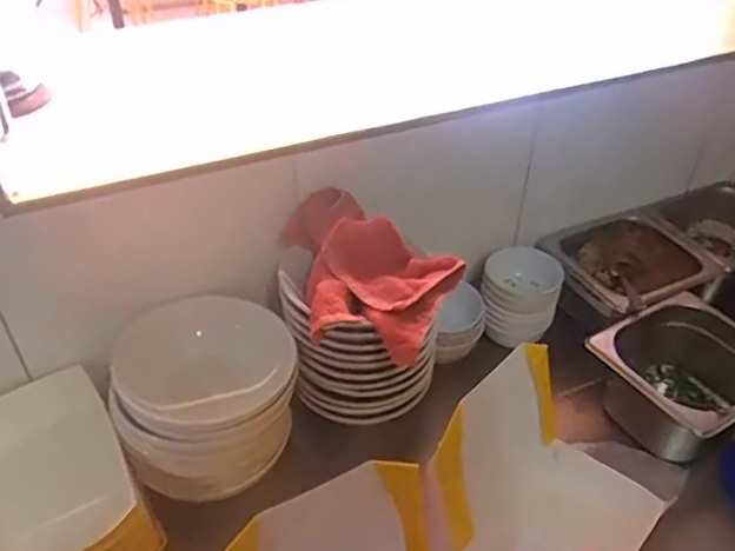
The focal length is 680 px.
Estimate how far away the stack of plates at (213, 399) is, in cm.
67.5
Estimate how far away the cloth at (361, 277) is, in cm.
64.7
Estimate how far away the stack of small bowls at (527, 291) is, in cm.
84.2
